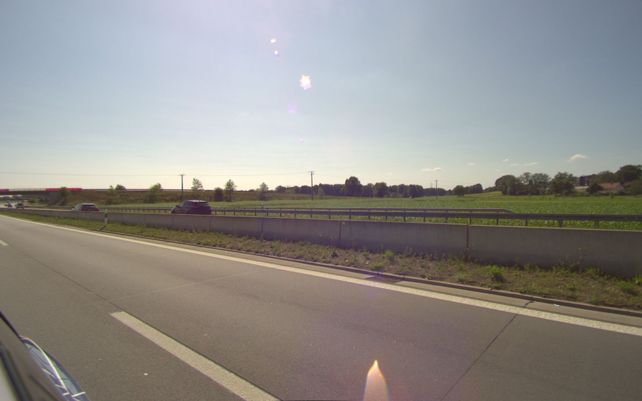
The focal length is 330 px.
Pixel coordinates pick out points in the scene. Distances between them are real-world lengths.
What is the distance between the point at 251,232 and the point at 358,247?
484 cm

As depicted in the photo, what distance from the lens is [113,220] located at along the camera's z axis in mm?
22184

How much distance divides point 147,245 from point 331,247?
24.2ft

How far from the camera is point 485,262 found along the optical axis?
680 cm

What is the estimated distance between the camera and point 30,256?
989 centimetres

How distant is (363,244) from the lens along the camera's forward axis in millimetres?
8874

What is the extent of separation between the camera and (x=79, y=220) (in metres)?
27.9

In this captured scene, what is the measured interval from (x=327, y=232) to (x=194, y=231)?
269 inches

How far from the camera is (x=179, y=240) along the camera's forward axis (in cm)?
1338

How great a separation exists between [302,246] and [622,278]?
7.03 metres

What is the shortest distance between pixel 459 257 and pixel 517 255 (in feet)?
3.54

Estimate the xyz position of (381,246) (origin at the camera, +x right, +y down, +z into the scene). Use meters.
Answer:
(1.67, 1.17, 8.55)

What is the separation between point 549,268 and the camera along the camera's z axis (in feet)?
19.9

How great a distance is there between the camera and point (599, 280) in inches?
209

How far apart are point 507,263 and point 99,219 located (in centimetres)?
2642

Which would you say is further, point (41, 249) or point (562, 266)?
point (41, 249)

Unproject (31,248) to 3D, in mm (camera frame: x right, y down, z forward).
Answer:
(-10124, 1703, 11856)

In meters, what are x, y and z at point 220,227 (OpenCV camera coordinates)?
(-3.94, 1.11, 13.69)

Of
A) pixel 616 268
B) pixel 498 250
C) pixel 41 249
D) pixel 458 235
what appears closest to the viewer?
pixel 616 268

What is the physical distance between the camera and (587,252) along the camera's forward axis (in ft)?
19.3

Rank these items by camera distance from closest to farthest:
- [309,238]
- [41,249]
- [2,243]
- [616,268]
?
[616,268], [309,238], [41,249], [2,243]

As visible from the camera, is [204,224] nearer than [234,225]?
No

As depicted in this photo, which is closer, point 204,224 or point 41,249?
point 41,249
